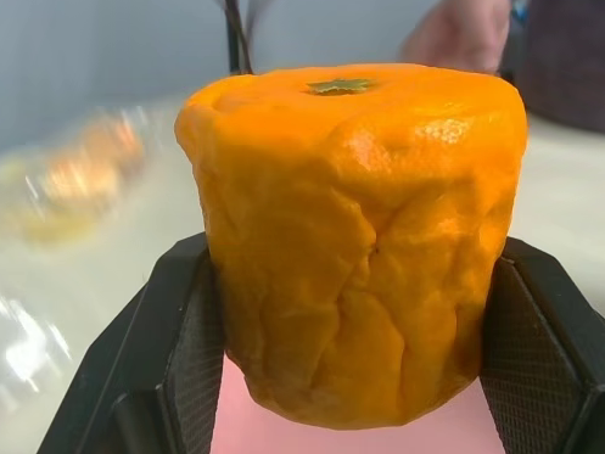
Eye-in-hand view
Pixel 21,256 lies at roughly 35 centimeters from the camera.
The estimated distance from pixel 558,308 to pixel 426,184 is 3 centimeters.
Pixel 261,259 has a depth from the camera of 7 centimeters.
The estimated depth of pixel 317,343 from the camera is 8 centimeters.
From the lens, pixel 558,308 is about 7 centimeters away.
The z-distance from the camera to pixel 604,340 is 6 centimeters.
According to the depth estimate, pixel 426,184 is 6 centimeters from the camera.
